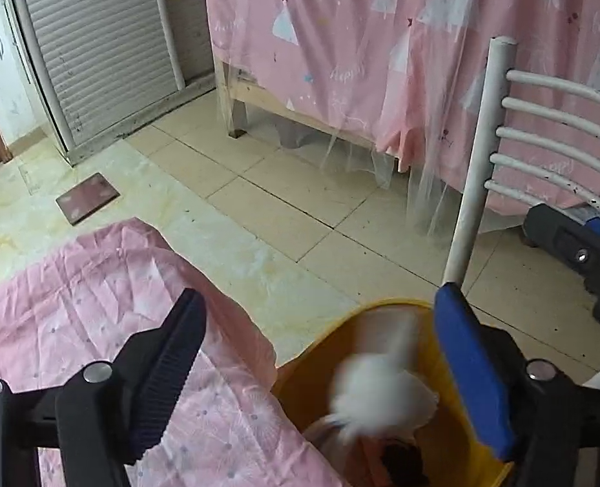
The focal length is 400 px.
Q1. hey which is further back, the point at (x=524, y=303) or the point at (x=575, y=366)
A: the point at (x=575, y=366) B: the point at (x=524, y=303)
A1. B

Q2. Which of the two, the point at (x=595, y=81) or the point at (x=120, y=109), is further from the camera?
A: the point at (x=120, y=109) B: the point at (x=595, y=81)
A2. A

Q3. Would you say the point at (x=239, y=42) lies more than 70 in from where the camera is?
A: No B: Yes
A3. A

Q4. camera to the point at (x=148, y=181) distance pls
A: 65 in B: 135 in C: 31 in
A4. A

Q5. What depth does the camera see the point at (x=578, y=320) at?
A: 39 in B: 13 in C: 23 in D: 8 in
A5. A

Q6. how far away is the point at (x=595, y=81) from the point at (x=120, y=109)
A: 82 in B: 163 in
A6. A

